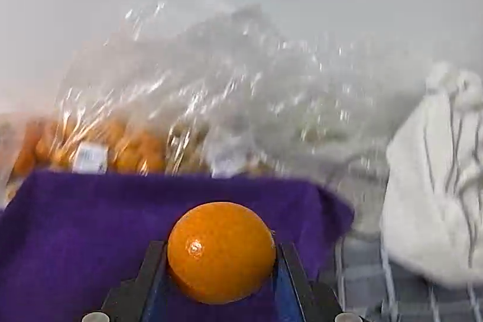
Prompt: Suppose the arm on whichever side of the frame is closer handles the white cloth at column 446, row 209. Is that the right-side arm?
Response: Yes

Prompt: Which of the white cloth at column 446, row 209 or the round orange citrus fruit at column 222, row 252 would throw a shadow covering less area if both stood equally far from a single light?
Response: The round orange citrus fruit

